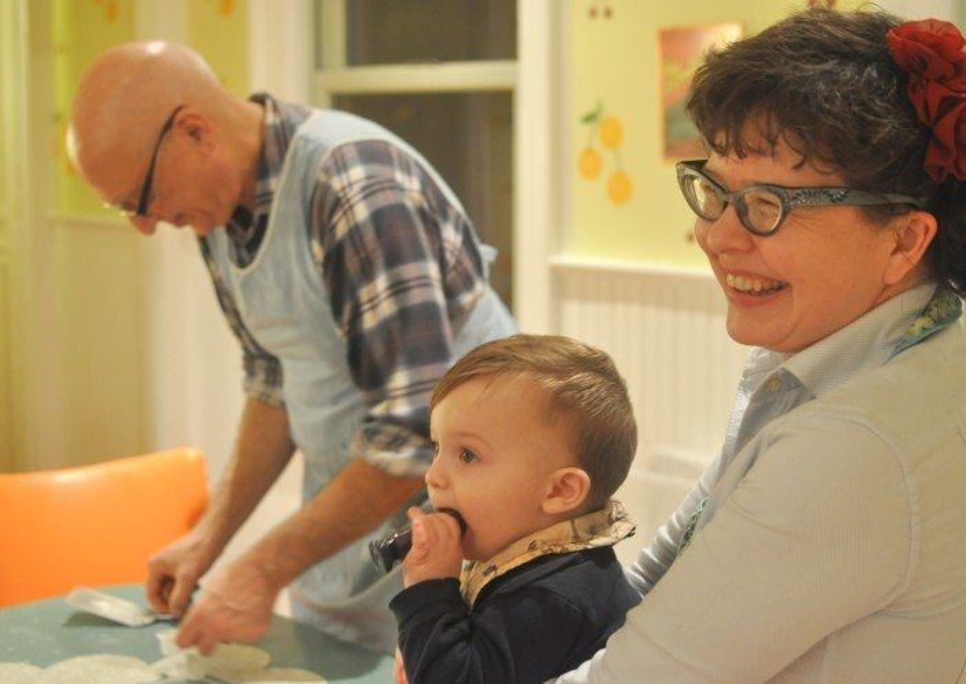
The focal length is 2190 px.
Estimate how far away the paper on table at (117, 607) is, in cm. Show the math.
Edge pixels: (72, 590), (166, 621)
True span ≈ 10.1 cm
Apparent span = √((166 - 72)² + (621 - 590)²) = 99 px
Distance from the camera = focal length · true span / apparent span = 2190 · 10.1 / 99 = 223.4 cm
